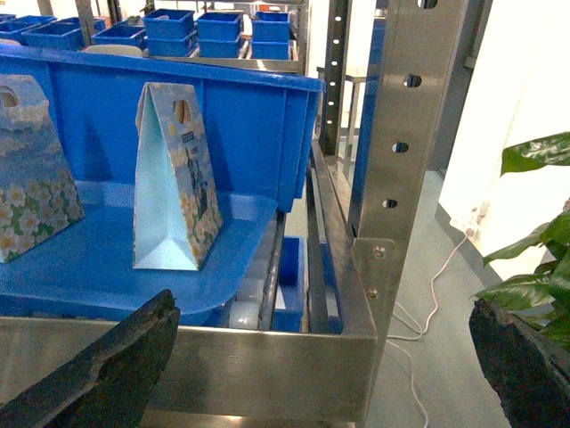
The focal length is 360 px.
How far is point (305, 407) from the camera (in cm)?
21.7
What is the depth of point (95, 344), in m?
0.075
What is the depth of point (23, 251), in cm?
32.7
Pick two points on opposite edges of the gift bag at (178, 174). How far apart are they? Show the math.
Physical span ≈ 16.8 cm
Endpoints: (176, 269), (181, 85)
Span in pixels = √((181 − 176)² + (269 − 85)²) = 184 px
